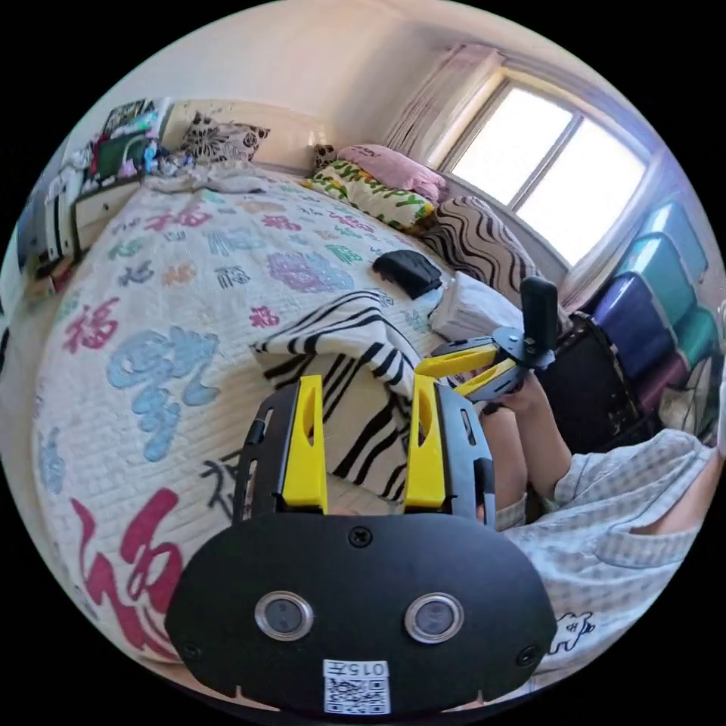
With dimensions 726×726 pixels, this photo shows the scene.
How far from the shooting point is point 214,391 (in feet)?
0.744

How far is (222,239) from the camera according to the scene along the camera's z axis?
0.400 meters

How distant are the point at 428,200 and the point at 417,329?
1.437m

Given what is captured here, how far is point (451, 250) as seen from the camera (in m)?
1.273

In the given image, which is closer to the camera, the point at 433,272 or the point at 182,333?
the point at 182,333

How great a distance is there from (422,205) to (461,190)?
0.648 m

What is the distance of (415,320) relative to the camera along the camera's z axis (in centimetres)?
54.6

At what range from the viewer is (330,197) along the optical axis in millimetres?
1177

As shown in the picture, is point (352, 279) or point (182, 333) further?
point (352, 279)

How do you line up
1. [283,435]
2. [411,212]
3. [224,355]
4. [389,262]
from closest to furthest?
[283,435]
[224,355]
[389,262]
[411,212]

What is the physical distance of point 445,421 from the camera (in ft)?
0.287

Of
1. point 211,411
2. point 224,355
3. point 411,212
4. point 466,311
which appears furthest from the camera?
point 411,212

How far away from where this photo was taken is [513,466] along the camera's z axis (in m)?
0.388

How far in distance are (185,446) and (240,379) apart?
0.367 ft

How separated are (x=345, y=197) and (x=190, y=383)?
1599mm

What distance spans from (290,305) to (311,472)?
359mm

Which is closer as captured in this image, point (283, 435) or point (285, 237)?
point (283, 435)

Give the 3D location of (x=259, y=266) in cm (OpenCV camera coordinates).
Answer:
(-23.2, -22.4, 39.3)

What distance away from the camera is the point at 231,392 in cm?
23.8

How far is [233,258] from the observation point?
374mm

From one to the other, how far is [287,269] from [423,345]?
0.359 metres

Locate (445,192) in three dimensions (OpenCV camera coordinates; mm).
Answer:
(678, -1532, 1372)

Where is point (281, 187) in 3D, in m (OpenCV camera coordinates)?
(-0.513, -1.105, 0.940)
